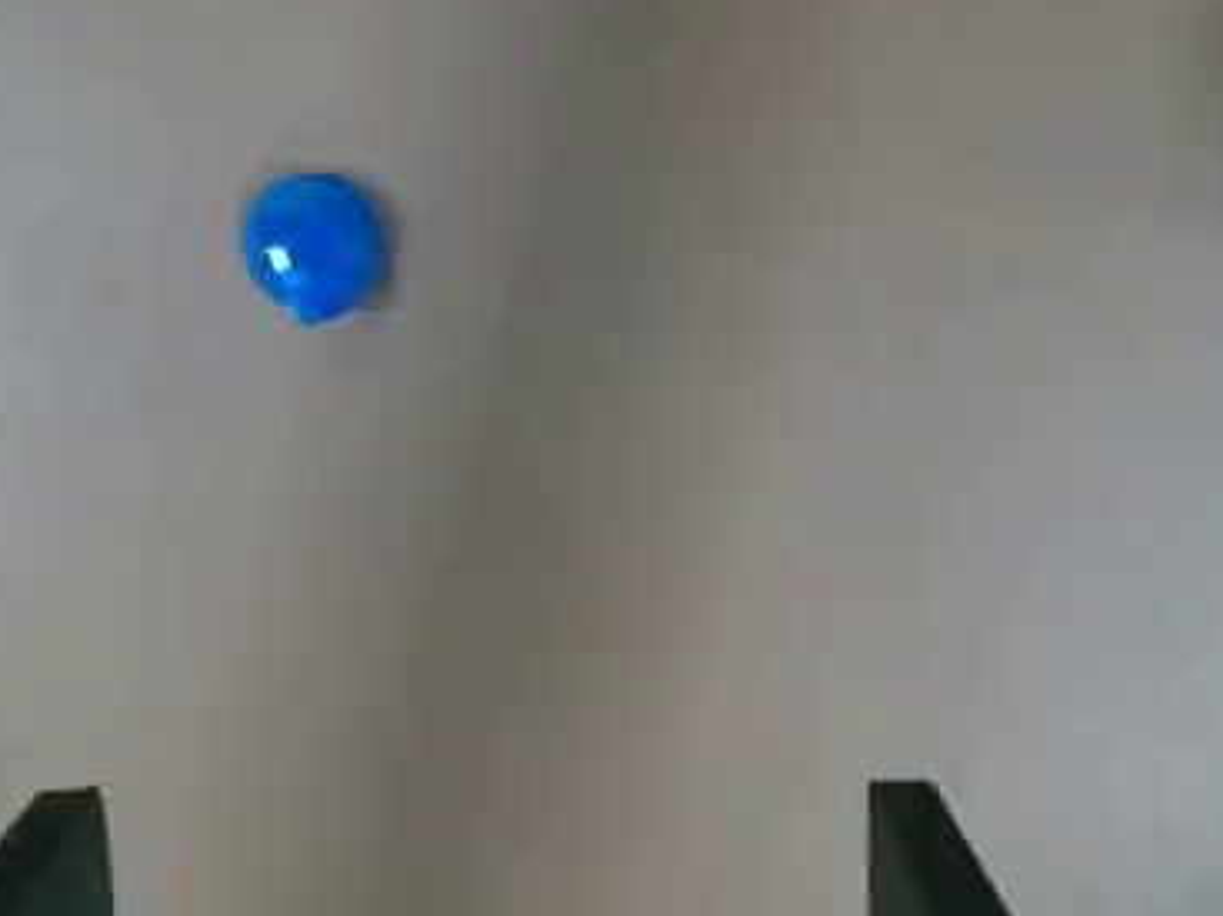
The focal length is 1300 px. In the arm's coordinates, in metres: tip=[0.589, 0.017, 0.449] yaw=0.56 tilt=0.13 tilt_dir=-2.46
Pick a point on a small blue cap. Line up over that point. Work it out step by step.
Small blue cap: at (314, 248)
Spot straight below the gripper: (678, 333)
Gap right in the image ≈ -0.157 m
Gap up in the image ≈ 0.040 m
Image right, in the arm's axes = (cos(yaw), sin(yaw)) = (cos(0.56), sin(0.56)) = (0.847, 0.531)
Image up, in the arm's axes = (-sin(yaw), cos(yaw)) = (-0.531, 0.847)
Move = gap right * image right + gap up * image up = -0.157 * (0.847, 0.531) + 0.040 * (-0.531, 0.847) = (-0.154, -0.049) m
New position = tip + move = (0.589, 0.017) + (-0.154, -0.049) = (0.435, -0.032) m
Length of the move = sqrt((-0.154)^2 + (-0.049)^2) = 0.162 m
Lined up before moving (within 0.02 m)? 0.162 >= 0.02, so no
